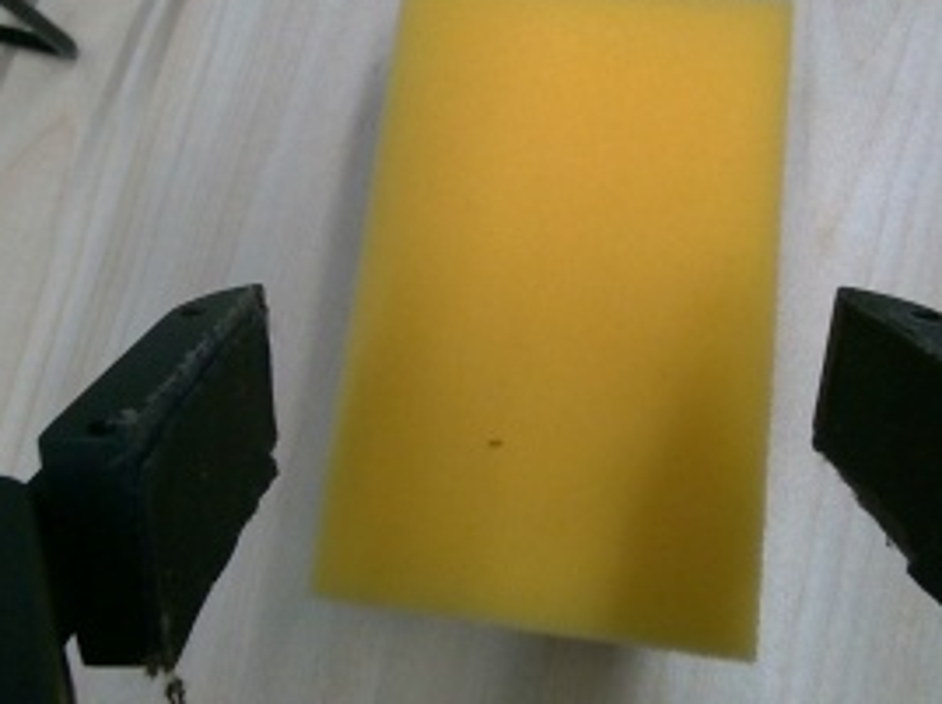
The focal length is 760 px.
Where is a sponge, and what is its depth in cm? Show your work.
Location: (572, 299)
Edge pixels: (359, 282), (773, 331)
Span in pixels = sqrt((773 - 359)^2 + (331 - 282)^2) = 417 px
Real span ≈ 6.8 cm
Distance from the camera = focal length * real span / span in pixels = 760 * 6.8 / 417 = 12.4 cm
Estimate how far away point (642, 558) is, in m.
0.117
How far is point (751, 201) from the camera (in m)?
0.126
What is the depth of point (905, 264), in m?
0.158
